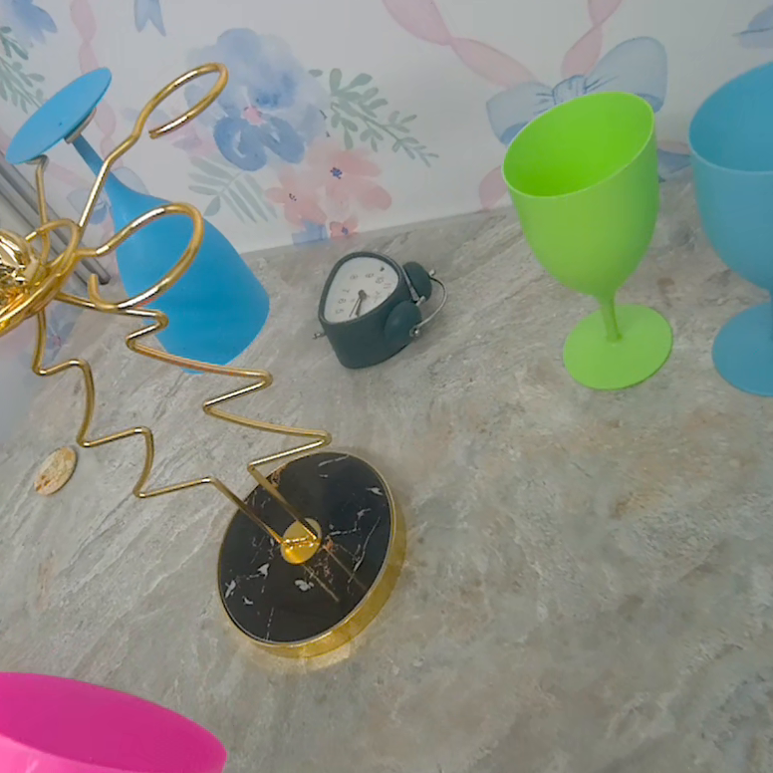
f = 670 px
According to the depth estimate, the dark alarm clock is 580 mm from the camera.
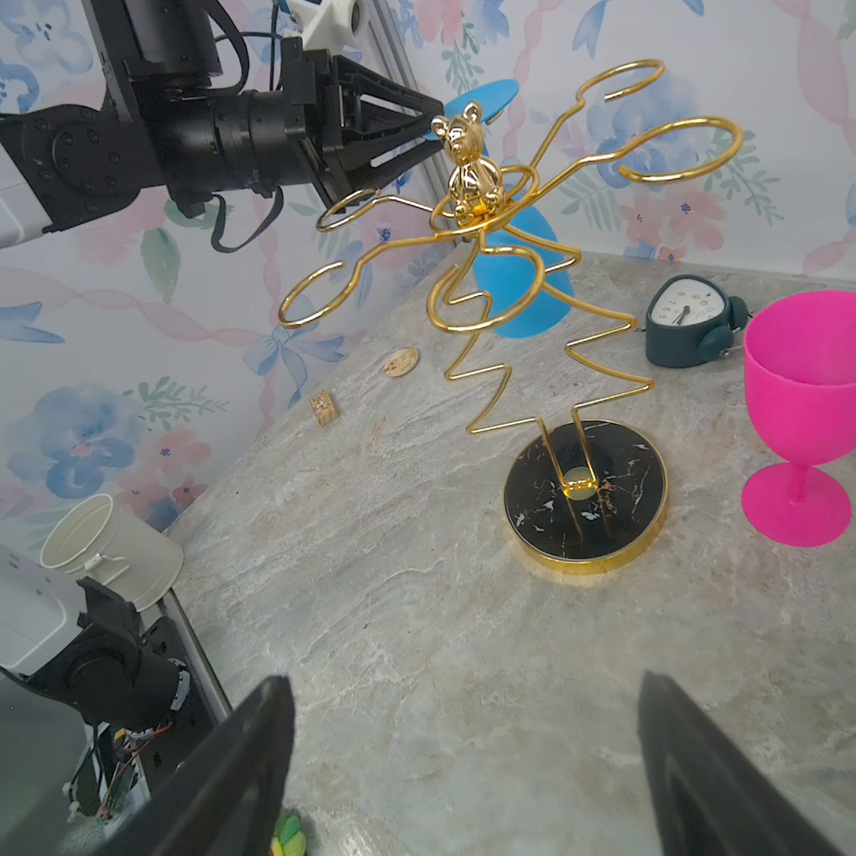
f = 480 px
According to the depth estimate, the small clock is 499 mm from the camera.
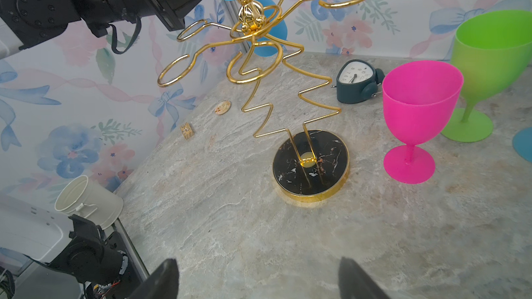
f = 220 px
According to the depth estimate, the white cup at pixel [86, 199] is 535 mm from the camera.
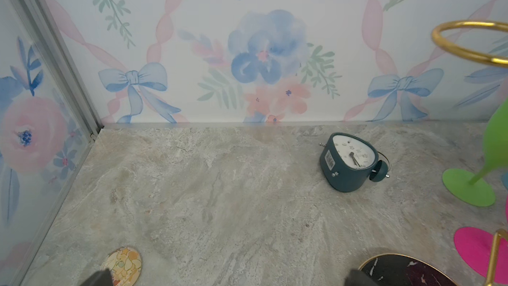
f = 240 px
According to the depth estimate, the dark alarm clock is 399 mm from the camera.
